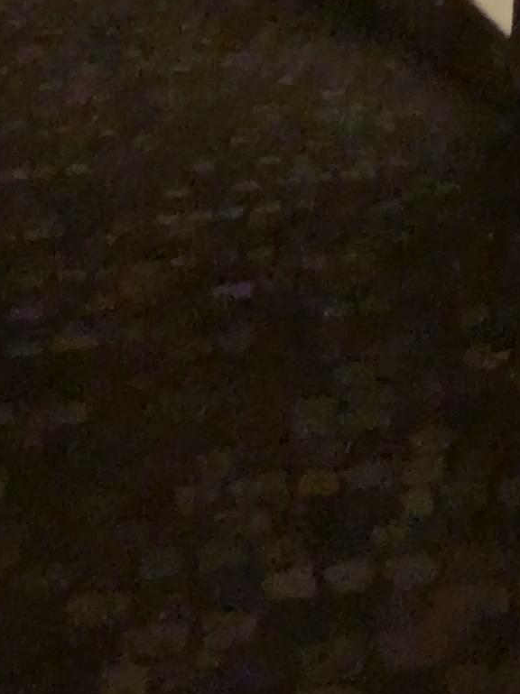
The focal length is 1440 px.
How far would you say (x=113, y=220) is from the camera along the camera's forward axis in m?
3.72

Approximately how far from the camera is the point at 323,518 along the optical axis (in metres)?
2.32

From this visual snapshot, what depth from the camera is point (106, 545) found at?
2.30 metres

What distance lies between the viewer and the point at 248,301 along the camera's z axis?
3.16 m

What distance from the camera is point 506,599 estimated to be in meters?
2.07

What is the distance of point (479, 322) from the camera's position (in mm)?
2976

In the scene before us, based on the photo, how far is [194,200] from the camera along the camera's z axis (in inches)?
150

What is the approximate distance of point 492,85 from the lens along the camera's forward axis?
448 centimetres

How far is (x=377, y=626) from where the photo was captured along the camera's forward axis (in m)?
2.03
